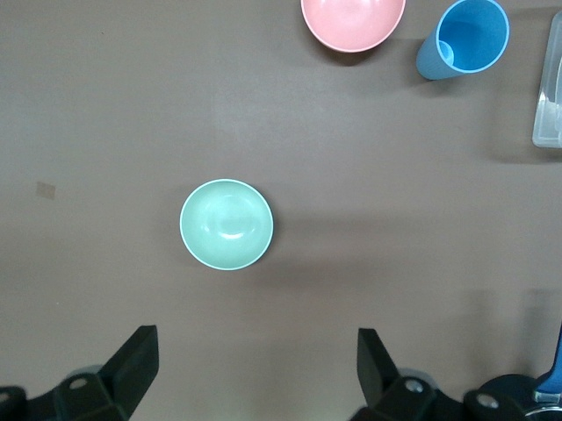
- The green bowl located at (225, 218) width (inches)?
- 5.4 in.
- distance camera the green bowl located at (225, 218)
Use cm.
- 53.6 cm.
